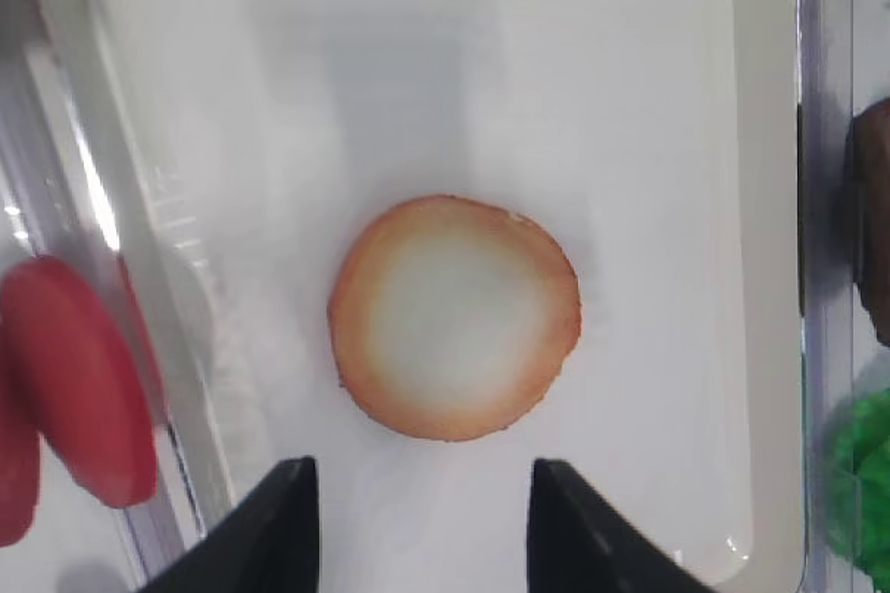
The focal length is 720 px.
Compute the lateral displacement of the tray located at [714, 487] from the center of the fingertips.
A: right by 136 mm B: left by 136 mm
A
According to the camera on the gripper, do we move up or down to point at the tray located at [714, 487]?
A: down B: up
A
How much more must the gripper move forward for its fingers to be level with the tray located at [714, 487]?
A: 179 mm B: 320 mm
A
